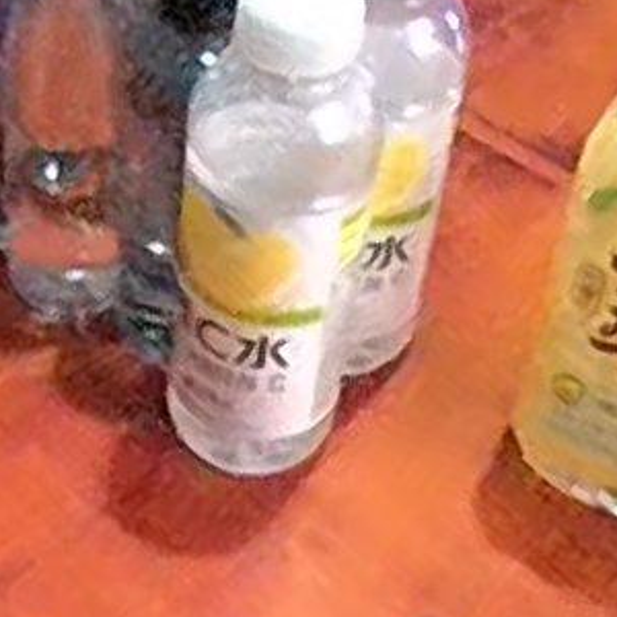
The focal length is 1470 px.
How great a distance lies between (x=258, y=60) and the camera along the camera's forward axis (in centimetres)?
46.4

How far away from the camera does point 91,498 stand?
1.812 ft

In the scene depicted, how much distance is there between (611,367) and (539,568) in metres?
0.08

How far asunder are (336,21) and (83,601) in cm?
21.9

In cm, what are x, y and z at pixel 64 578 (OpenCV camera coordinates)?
(-8.6, 9.5, 52.4)

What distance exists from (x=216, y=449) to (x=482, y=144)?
0.23 metres

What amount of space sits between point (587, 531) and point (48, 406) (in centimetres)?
21.4

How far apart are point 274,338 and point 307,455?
8.1cm

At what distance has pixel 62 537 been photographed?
0.54 meters

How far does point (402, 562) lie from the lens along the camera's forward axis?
0.55 metres

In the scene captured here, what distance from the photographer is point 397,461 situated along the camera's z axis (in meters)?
0.59

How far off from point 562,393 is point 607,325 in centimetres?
3.7

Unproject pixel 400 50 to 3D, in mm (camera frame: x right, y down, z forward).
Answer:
(32, -91, 515)

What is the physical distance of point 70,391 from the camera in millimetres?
595

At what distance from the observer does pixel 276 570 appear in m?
0.54

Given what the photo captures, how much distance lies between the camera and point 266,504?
0.56 metres

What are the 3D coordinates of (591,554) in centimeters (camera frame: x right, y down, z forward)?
(10.5, 9.1, 56.5)

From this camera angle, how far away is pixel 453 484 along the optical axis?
58.2 centimetres
